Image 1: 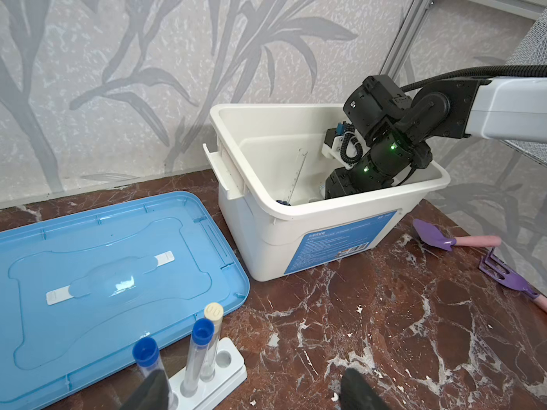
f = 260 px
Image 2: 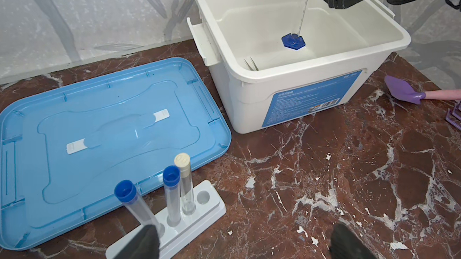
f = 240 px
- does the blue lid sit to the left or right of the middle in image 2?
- Left
